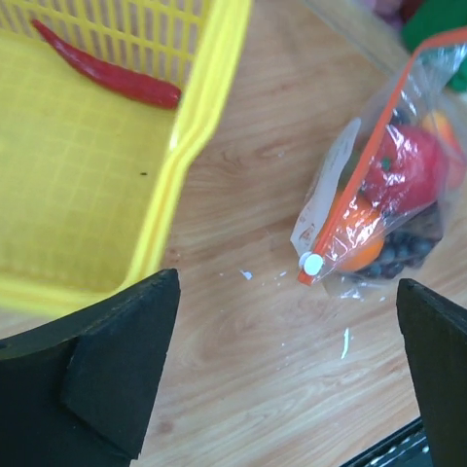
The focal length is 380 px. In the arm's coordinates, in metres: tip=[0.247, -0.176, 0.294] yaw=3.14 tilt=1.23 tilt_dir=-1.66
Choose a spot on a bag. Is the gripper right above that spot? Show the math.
Bag: pixel (384, 190)
Going straight down, the gripper lands at: (226, 339)
Error right in the image ~ 0.106 m
Error up in the image ~ 0.110 m
Image right, in the arm's axes = (cos(yaw), sin(yaw)) = (cos(3.14), sin(3.14)) = (-1.000, 0.002)
Image up, in the arm's axes = (-sin(yaw), cos(yaw)) = (-0.002, -1.000)
Move = error right * image right + error up * image up = 0.106 * (-1.000, 0.002) + 0.110 * (-0.002, -1.000) = (-0.106, -0.110) m
Goal = tip + move = (0.247, -0.176) + (-0.106, -0.110) = (0.141, -0.286) m
Length of the move = sqrt((-0.106)**2 + (-0.110)**2) = 0.153 m
Lined up (within 0.02 m)? 0.153 >= 0.02, so no
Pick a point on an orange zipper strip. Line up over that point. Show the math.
Orange zipper strip: pixel (464, 34)
Going straight down, the gripper lands at: (226, 339)
Error right in the image ~ 0.157 m
Error up in the image ~ 0.232 m
Image right, in the arm's axes = (cos(yaw), sin(yaw)) = (cos(3.14), sin(3.14)) = (-1.000, 0.002)
Image up, in the arm's axes = (-sin(yaw), cos(yaw)) = (-0.002, -1.000)
Move = error right * image right + error up * image up = 0.157 * (-1.000, 0.002) + 0.232 * (-0.002, -1.000) = (-0.157, -0.232) m
Goal = tip + move = (0.247, -0.176) + (-0.157, -0.232) = (0.090, -0.408) m
Length of the move = sqrt((-0.157)**2 + (-0.232)**2) = 0.280 m
Lined up before the move (within 0.02 m)? 0.280 >= 0.02, so no
